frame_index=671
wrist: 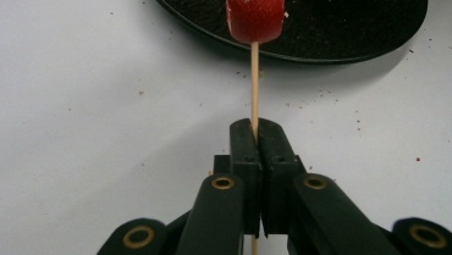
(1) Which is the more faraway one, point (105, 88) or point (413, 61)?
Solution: point (413, 61)
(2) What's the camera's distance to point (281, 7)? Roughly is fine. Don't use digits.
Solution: nine centimetres
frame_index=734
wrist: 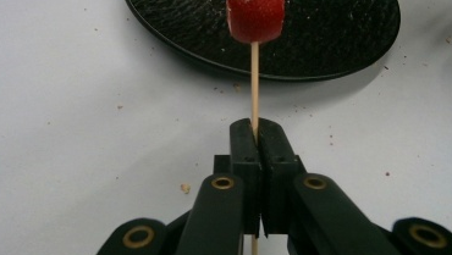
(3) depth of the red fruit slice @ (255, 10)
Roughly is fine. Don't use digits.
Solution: eight centimetres
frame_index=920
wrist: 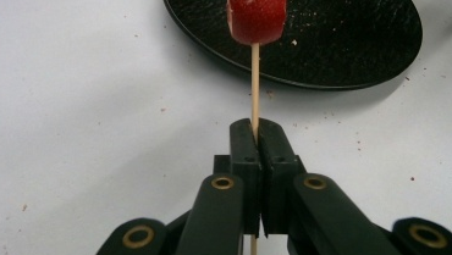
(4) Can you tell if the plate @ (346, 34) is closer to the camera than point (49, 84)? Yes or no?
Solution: no
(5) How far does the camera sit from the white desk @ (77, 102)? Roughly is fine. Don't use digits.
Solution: sixteen centimetres
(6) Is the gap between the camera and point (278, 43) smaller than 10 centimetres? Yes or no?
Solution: no
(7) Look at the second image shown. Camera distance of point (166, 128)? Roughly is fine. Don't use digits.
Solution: fifteen centimetres
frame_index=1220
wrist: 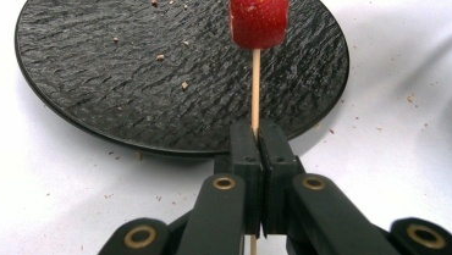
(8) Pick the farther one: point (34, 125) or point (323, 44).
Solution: point (323, 44)
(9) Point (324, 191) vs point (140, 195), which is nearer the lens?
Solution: point (324, 191)
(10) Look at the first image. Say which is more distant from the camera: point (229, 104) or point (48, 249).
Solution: point (229, 104)
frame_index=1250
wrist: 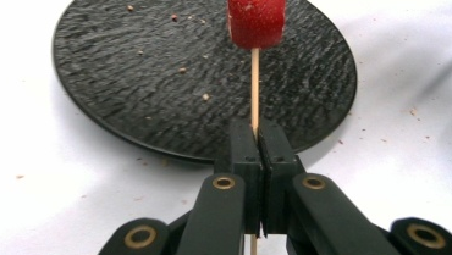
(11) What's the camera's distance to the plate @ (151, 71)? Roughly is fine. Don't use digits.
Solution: seventeen centimetres
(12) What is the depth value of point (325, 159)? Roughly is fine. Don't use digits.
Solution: seventeen centimetres
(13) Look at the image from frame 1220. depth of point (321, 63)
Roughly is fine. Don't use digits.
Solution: seventeen centimetres
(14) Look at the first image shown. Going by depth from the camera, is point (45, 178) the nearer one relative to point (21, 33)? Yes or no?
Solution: yes
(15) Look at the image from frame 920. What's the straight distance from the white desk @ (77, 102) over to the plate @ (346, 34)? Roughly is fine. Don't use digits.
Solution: twenty centimetres
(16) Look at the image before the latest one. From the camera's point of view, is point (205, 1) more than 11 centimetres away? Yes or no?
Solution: yes
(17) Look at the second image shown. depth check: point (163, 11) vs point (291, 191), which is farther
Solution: point (163, 11)
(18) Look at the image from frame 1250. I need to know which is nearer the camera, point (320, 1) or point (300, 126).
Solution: point (300, 126)
